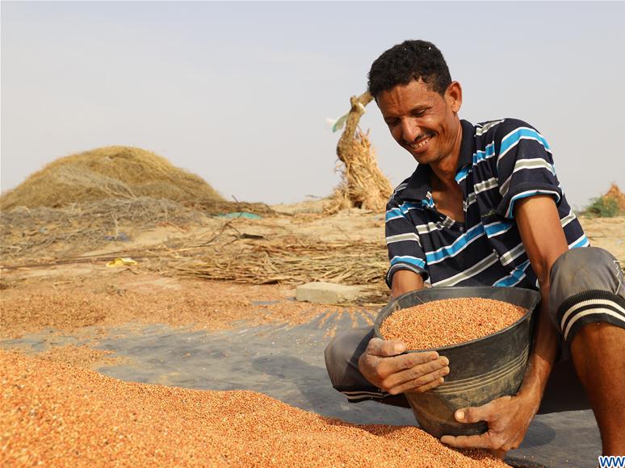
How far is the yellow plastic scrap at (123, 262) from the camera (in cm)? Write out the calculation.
Edge pixels: (106, 263), (137, 261)
Real size ≈ 39.1 cm
Size in the image = √((137 - 106)² + (263 - 261)²) = 31 px
Focal length ≈ 560 px
Depth = focal length · real size / size in the image = 560 · 39.1 / 31 = 706.3 cm
